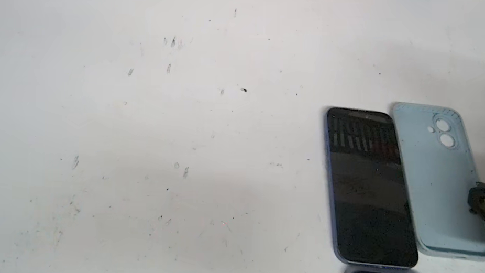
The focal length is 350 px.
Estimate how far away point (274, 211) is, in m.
0.313
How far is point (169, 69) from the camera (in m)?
0.379
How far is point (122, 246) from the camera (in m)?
0.286
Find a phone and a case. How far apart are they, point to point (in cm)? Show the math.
Phone: at (368, 188), depth ≈ 32.6 cm
Case: at (439, 183), depth ≈ 34.5 cm
Difference across the image ≈ 7.6 cm
Depth difference = 34.5 - 32.6 = 1.9 cm
Distance = √(difference across the image² + depth difference²) = √(7.6² + 1.9²) = 7.8 cm
